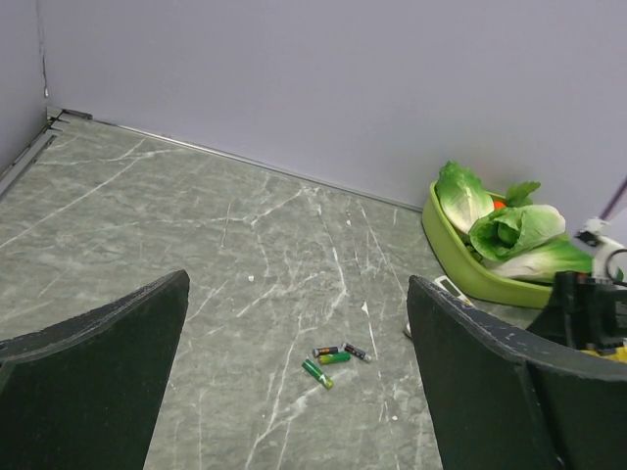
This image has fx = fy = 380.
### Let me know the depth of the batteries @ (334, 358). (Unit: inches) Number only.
19.0

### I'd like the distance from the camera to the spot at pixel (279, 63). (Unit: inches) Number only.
24.9

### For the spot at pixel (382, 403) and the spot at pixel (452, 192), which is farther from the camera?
spot at pixel (452, 192)

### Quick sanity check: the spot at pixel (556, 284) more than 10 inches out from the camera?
yes

